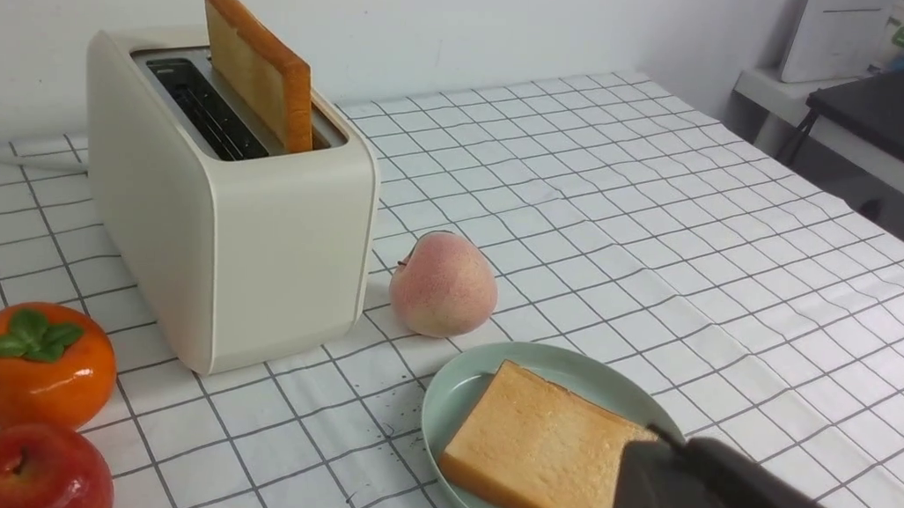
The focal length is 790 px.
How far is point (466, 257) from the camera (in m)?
0.578
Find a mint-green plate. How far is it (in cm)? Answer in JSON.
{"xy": [455, 384], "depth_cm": 57.5}
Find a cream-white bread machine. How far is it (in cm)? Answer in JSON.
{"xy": [235, 232], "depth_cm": 45.2}
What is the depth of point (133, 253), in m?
0.564
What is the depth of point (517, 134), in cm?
91.9
